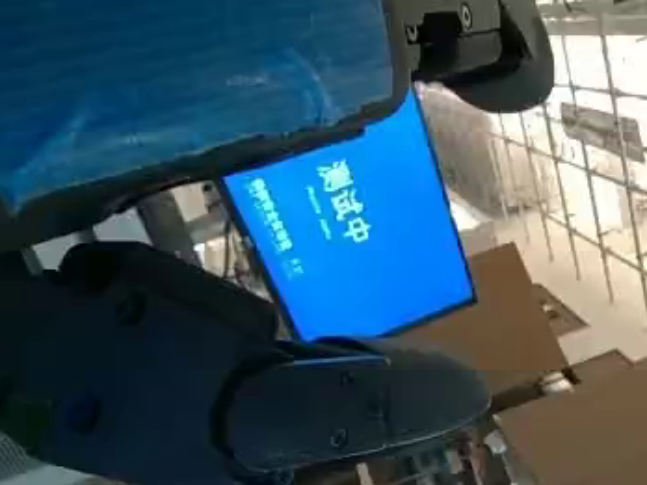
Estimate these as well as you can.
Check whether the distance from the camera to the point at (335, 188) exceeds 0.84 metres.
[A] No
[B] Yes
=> B
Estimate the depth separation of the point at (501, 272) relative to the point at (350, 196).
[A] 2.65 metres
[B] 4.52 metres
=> A
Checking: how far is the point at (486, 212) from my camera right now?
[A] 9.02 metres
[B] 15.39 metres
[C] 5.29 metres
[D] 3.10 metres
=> C
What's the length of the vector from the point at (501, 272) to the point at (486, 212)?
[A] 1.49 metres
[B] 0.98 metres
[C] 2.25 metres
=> A
